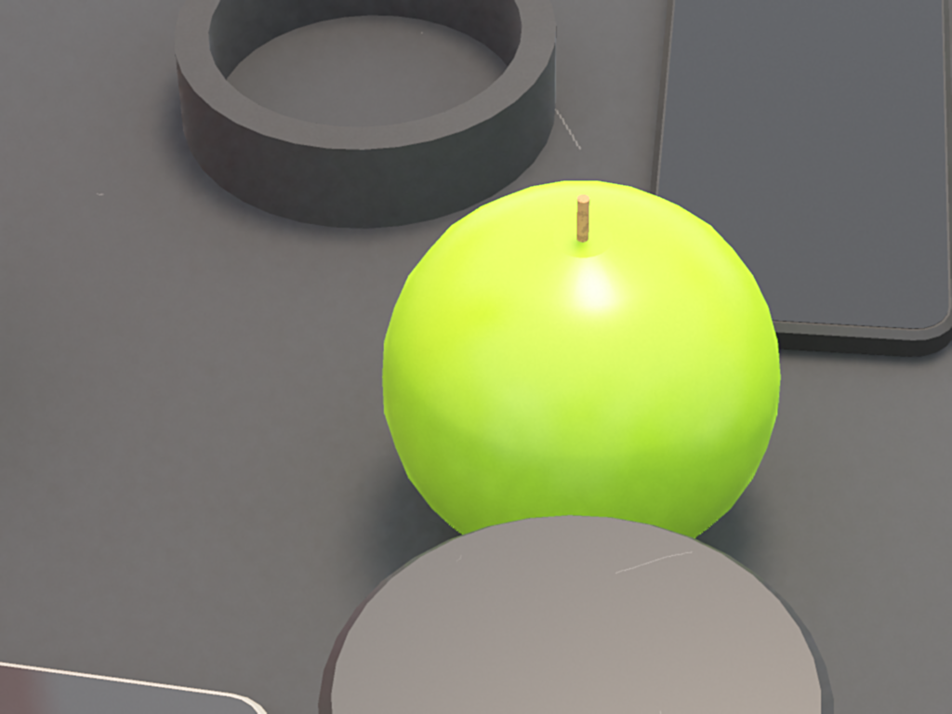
> Of pixel (622, 645) and pixel (548, 310), which lies nearer to the camera? Reply in plain English.
Pixel (622, 645) sits closer.
> Let me know how far beyond pixel (298, 659) pixel (575, 101) sits along the viewing direction. Report lengths in centimetres. Reply in plain English.
Estimated 13.1 centimeters.
> So how far away from us is pixel (423, 337) in this picture? Report lengths in centimetres. Reply in plain English.
Roughly 56.5 centimeters from the viewpoint.
